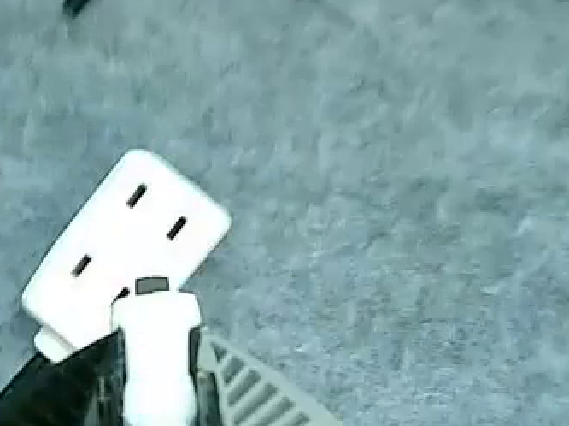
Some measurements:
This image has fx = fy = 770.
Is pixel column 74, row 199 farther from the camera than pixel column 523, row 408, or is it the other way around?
pixel column 523, row 408

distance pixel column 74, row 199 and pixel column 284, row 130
5.7 centimeters

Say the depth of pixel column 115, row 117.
19.2 centimeters

